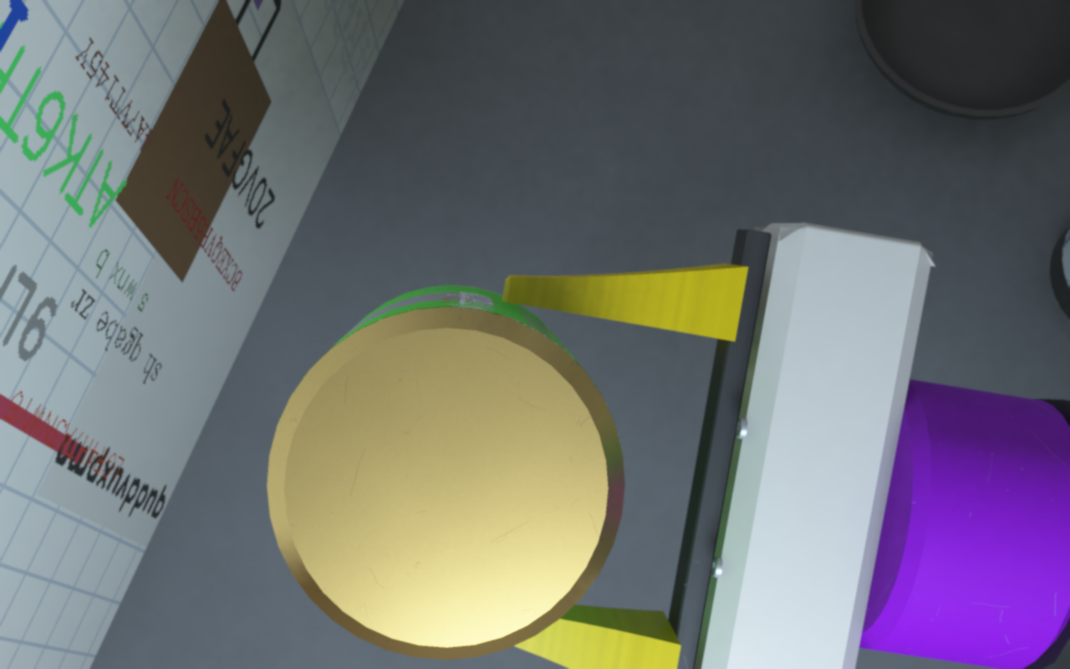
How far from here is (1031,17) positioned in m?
0.580

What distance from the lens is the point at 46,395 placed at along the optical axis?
1.299 ft

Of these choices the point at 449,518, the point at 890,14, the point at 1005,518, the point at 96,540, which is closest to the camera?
the point at 449,518

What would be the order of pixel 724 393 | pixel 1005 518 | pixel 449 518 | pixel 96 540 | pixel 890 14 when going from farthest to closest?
pixel 890 14 > pixel 96 540 > pixel 724 393 > pixel 1005 518 > pixel 449 518

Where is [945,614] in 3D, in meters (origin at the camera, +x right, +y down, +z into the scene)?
(0.094, 0.064, 0.301)

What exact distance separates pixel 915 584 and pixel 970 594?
0.013 m

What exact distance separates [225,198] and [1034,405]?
0.951ft

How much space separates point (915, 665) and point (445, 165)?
0.927ft

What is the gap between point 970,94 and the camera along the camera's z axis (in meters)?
0.569

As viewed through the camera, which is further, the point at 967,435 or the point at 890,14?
the point at 890,14

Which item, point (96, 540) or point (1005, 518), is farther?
point (96, 540)

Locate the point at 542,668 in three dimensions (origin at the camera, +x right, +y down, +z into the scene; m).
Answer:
(0.003, 0.129, 0.507)

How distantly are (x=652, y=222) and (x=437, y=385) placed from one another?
31.0 centimetres

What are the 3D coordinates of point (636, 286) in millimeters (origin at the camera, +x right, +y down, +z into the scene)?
(24, -12, 313)

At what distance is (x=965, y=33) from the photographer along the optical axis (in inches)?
22.82

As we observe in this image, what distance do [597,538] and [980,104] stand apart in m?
0.372

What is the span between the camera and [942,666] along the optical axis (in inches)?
19.86

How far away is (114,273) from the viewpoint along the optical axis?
41.1 centimetres

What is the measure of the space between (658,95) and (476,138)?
3.27 inches

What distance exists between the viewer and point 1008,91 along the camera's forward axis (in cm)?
56.8

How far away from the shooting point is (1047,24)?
0.575 meters

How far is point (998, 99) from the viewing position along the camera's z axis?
565 mm
